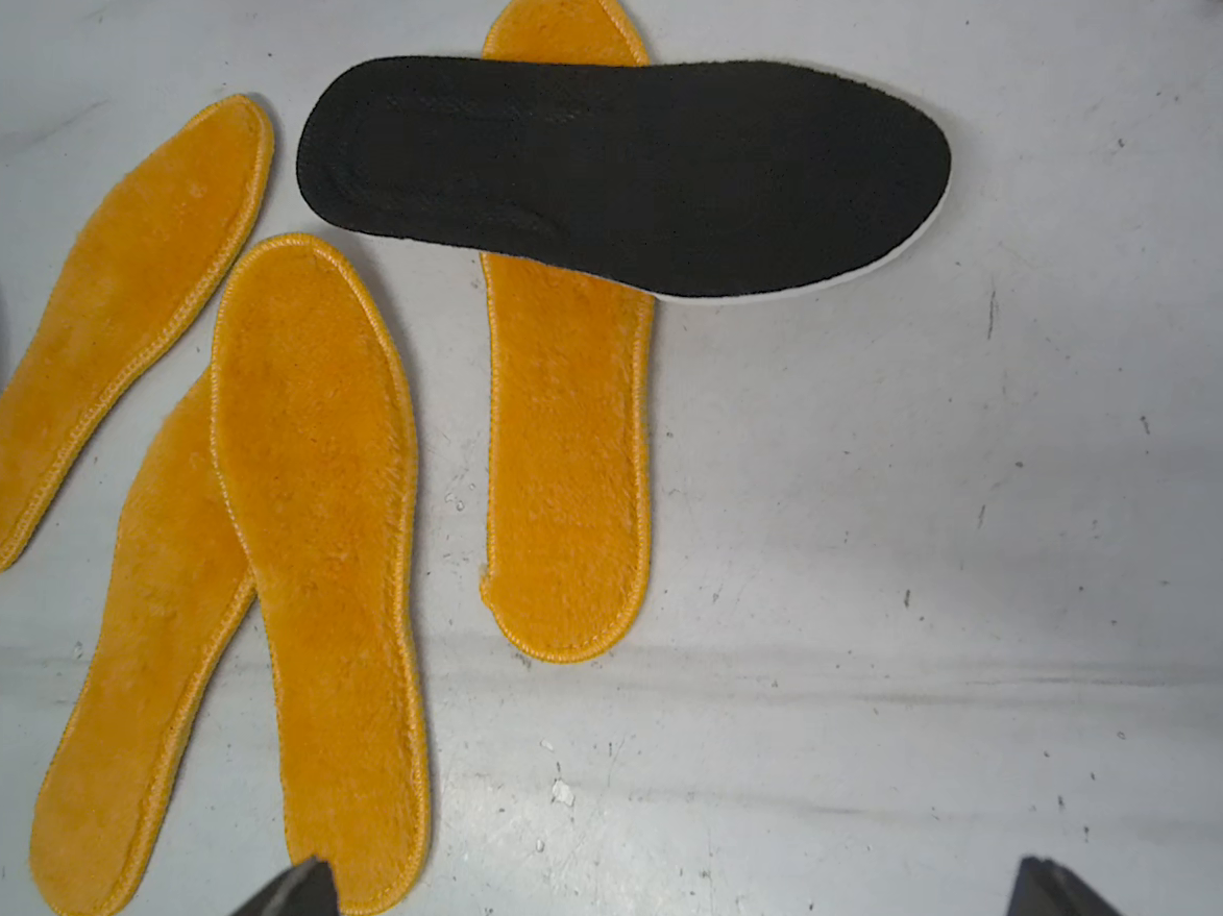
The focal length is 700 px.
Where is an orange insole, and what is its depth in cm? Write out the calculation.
Location: (311, 402)
Opposite edges: (276, 237), (401, 897)
Apparent size = √((401 − 276)² + (897 − 237)²) = 672 px
Real size ≈ 23.9 cm
Depth = focal length × real size ÷ apparent size = 700 × 23.9 ÷ 672 = 24.9 cm
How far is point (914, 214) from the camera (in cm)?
21.1
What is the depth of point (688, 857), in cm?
22.4
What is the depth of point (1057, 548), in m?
0.205
